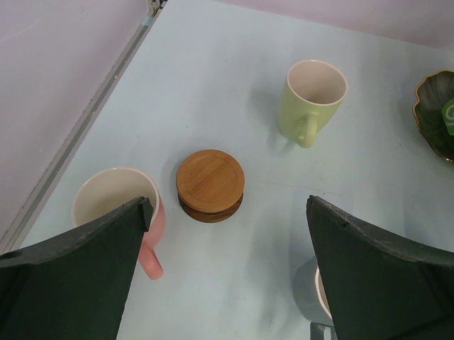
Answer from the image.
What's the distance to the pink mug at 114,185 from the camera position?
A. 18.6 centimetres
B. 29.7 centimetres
B
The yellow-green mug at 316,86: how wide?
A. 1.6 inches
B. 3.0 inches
B
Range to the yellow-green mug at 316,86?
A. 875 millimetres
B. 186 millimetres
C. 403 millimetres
C
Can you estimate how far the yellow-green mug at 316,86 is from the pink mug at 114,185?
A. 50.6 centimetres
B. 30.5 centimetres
B
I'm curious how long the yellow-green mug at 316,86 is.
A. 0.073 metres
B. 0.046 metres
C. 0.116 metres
C
